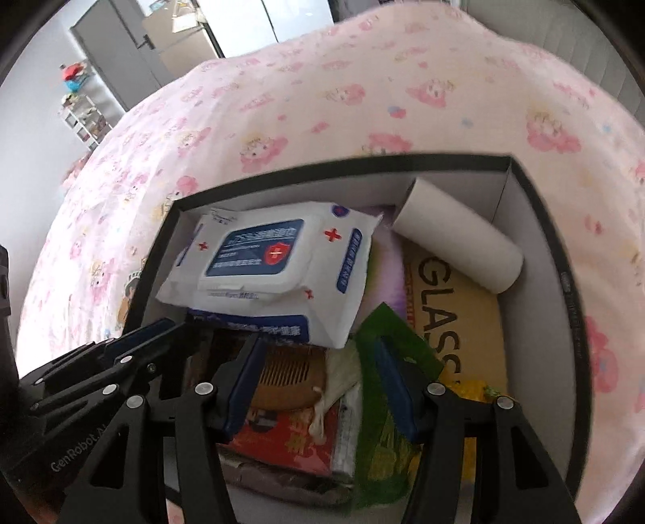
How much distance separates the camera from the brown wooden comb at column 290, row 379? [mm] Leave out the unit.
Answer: 165
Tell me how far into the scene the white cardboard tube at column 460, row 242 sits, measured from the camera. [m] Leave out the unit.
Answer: 0.154
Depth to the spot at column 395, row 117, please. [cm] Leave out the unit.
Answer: 30.4
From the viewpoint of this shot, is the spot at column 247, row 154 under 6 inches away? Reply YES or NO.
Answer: NO
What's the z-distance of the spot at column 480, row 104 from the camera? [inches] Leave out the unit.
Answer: 9.2
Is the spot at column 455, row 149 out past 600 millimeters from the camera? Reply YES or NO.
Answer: NO
